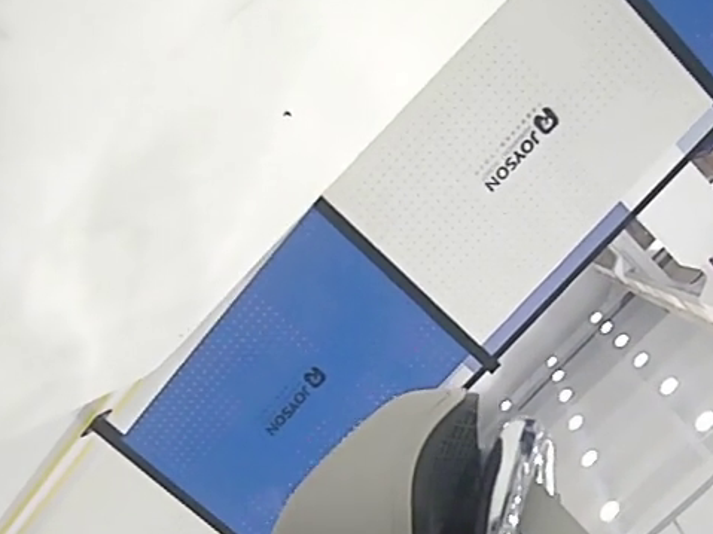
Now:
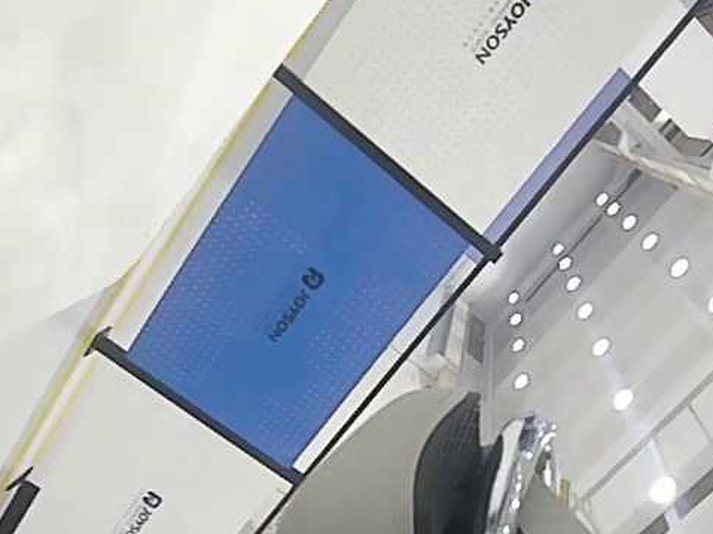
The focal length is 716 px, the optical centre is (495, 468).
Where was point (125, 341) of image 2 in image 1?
[124, 424]
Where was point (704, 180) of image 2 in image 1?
[694, 306]
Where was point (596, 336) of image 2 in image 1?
[585, 448]
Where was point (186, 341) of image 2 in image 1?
[184, 428]
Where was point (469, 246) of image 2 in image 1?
[468, 355]
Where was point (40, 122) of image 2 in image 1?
[121, 241]
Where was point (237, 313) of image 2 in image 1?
[238, 404]
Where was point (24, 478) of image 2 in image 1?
out of view
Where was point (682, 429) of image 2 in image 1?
out of view
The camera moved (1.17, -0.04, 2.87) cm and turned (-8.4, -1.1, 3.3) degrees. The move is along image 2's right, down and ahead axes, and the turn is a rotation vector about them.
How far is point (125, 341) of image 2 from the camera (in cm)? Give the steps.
In image 1: (124, 424)
Lens distortion: small
With the camera's turn undone = (124, 424) rotated by (8.4, 1.1, -3.3) degrees = (130, 339)
Disparity in x = 130 - 125 = 5 px, too small to triangulate
Depth by eye ≈ 334.8 cm
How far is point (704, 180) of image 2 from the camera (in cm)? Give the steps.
In image 1: (694, 306)
Lens distortion: small
With the camera's turn undone = (694, 306) rotated by (8.4, 1.1, -3.3) degrees = (705, 177)
Disparity in y = 177 - 180 = -3 px, too small to triangulate
Depth by eye ≈ 1073.1 cm
